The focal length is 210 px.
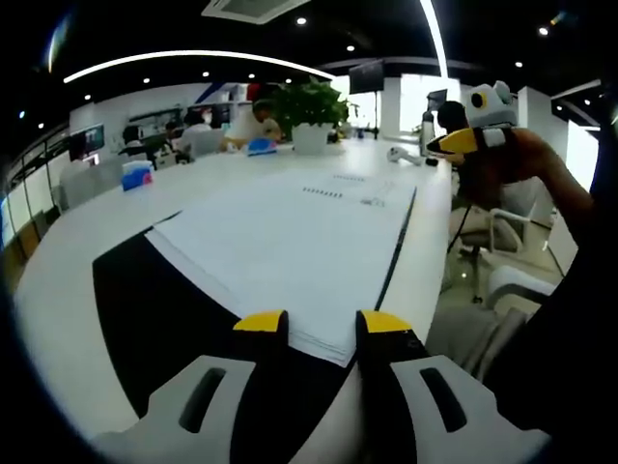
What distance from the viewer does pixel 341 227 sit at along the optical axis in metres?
0.225

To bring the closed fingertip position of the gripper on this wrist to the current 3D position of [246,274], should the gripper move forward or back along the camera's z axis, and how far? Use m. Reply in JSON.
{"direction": "forward", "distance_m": 0.034}

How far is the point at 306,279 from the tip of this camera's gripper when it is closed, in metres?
0.031

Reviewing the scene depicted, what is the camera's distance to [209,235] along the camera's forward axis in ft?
0.700

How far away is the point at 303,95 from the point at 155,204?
0.596 metres

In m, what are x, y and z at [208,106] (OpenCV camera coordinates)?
(-2.643, -2.856, 3.754)

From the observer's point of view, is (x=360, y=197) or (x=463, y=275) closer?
(x=360, y=197)

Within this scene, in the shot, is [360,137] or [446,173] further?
[360,137]

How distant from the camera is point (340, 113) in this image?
69.2 cm

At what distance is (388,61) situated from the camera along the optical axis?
3.638 metres

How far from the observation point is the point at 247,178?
1.472 feet

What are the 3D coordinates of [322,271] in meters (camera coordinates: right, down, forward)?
(0.003, 0.036, 0.162)

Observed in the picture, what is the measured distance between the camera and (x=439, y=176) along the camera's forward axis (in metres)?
0.510

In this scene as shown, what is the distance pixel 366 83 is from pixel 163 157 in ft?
8.479

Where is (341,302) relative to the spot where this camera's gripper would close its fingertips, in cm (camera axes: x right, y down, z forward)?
(1.8, 0.1, 0.8)

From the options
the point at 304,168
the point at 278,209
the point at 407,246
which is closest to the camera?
the point at 407,246

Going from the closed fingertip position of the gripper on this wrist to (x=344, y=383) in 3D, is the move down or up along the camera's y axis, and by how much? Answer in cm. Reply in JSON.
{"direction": "down", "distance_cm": 3.1}

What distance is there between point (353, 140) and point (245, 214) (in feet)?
4.631

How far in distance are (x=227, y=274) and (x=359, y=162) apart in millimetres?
559

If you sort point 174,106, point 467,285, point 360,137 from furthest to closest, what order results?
1. point 174,106
2. point 360,137
3. point 467,285

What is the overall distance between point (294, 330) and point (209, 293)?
0.076 metres

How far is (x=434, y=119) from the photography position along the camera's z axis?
78.8 centimetres

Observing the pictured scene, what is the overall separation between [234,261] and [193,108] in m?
5.626

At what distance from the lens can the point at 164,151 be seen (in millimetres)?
2281

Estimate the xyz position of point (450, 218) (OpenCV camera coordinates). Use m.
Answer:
(0.194, -0.011, 0.257)

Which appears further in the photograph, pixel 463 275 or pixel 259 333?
pixel 463 275

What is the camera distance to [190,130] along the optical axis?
1.847m
